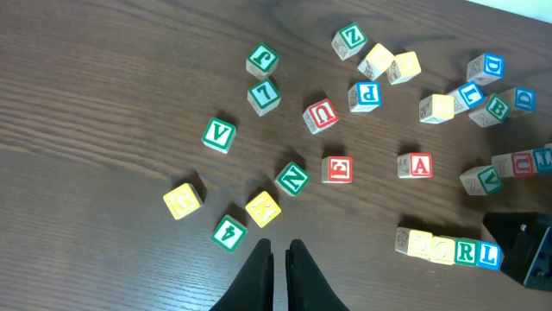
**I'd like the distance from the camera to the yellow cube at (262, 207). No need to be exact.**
It's roughly 12 inches from the lens.

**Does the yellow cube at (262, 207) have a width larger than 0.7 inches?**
yes

